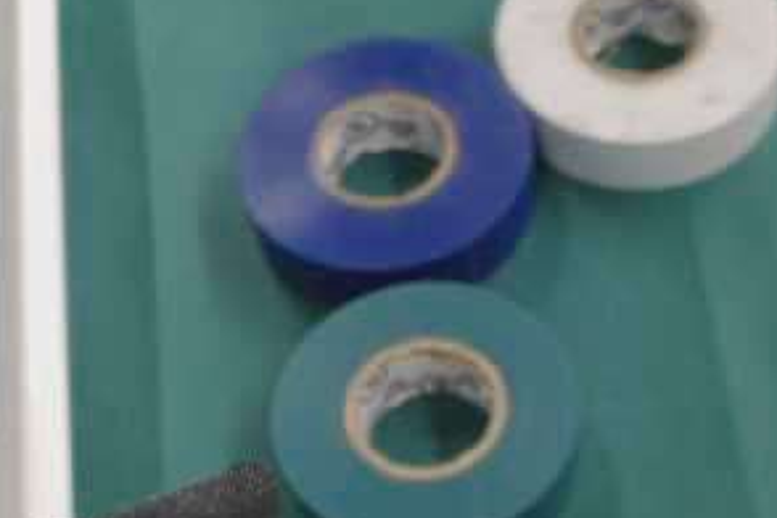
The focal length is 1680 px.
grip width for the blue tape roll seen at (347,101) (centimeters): 7.3
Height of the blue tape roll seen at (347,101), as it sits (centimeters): 1.8
